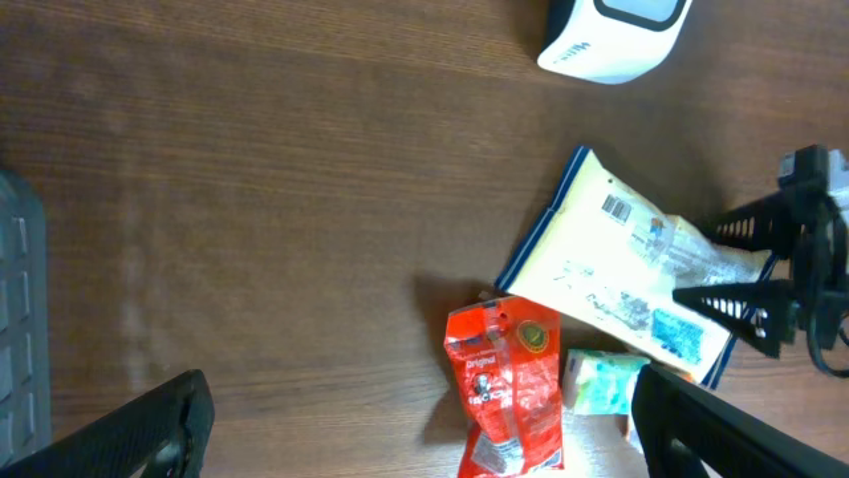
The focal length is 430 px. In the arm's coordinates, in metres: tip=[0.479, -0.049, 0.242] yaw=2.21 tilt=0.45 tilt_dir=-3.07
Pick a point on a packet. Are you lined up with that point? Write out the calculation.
Packet: at (502, 332)
Spot straight below the gripper: (344, 256)
Error right in the image ≈ 0.121 m
Error up in the image ≈ -0.060 m
Image right, in the arm's axes = (cos(yaw), sin(yaw)) = (cos(2.21), sin(2.21)) = (-0.597, 0.803)
Image up, in the arm's axes = (-sin(yaw), cos(yaw)) = (-0.803, -0.597)
Move = error right × image right + error up × image up = 0.121 × (-0.597, 0.803) + (-0.060) × (-0.803, -0.597) = (-0.024, 0.133) m
New position = tip + move = (0.479, -0.049) + (-0.024, 0.133) = (0.455, 0.084) m
Length of the move = √((-0.024)² + 0.133²) = 0.135 m
Lined up (within 0.02 m)? 0.135 ≥ 0.02, so no
